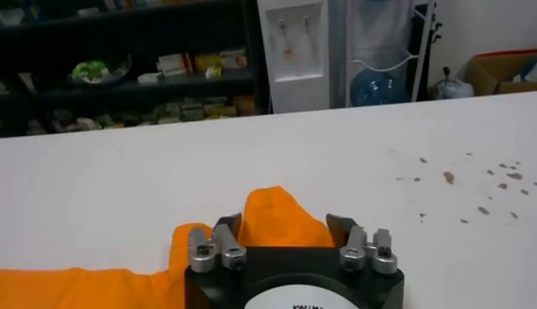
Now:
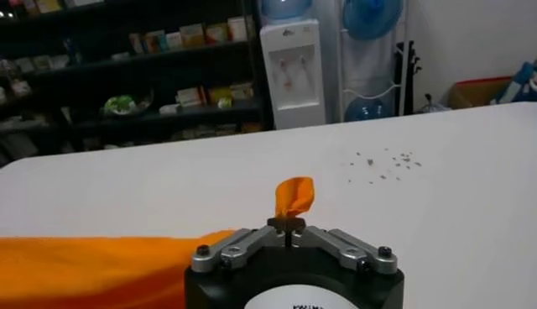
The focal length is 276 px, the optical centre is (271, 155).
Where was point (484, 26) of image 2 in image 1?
out of view
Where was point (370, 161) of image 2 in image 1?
[451, 178]
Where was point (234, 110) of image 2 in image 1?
[224, 81]
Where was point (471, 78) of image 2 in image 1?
[494, 50]
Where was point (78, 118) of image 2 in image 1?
[42, 87]
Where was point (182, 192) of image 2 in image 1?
[130, 223]
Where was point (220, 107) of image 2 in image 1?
[208, 76]
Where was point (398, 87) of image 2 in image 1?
[415, 58]
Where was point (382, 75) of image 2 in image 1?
[394, 43]
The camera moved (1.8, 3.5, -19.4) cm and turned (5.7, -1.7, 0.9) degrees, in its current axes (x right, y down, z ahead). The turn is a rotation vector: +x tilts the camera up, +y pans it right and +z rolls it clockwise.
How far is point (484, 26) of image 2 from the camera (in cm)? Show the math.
Same point in image 1: out of view, so can't triangulate
Depth ≈ 159.2 cm
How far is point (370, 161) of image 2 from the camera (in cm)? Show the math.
Same point in image 1: (451, 178)
Lens distortion: small
With the camera's turn undone = (451, 178) rotated by (-5.7, 1.7, -0.9) degrees = (466, 204)
Shift in x = 466 - 370 = 96 px
Pixels from centre = 466 - 271 = 195 px
Depth = (focal length · move right - pixels from centre · move ahead) / shift = (276 · 1.8 - 195 · (-19.4)) / 96 = (496.8 - (-3783)) / 96 = 4279.8 / 96 = 44.6 cm
